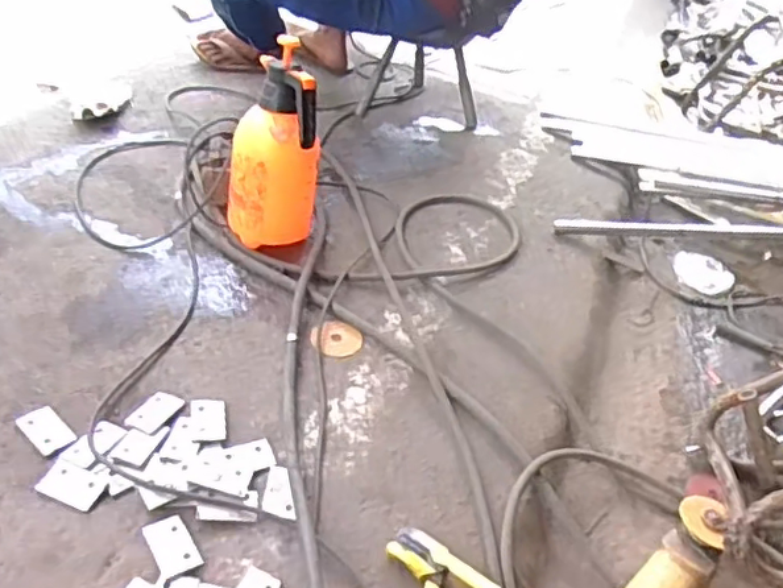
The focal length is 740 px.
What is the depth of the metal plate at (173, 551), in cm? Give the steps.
Opposite edges: (161, 519), (183, 574)
True span ≈ 6.3 cm
Apparent span = √((183 − 161)² + (574 − 519)²) = 59 px
Distance from the camera = focal length × true span ÷ apparent span = 740 × 6.3 ÷ 59 = 79.0 cm
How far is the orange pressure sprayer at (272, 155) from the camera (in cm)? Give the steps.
Opposite edges: (287, 35), (266, 247)
True span ≈ 34.2 cm
Apparent span = √((287 − 266)² + (247 − 35)²) = 213 px
Distance from the camera = focal length × true span ÷ apparent span = 740 × 34.2 ÷ 213 = 118.8 cm
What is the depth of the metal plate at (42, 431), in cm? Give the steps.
Opposite edges: (30, 411), (61, 449)
True span ≈ 6.0 cm
Apparent span = √((61 − 30)² + (449 − 411)²) = 49 px
Distance from the camera = focal length × true span ÷ apparent span = 740 × 6.0 ÷ 49 = 90.6 cm
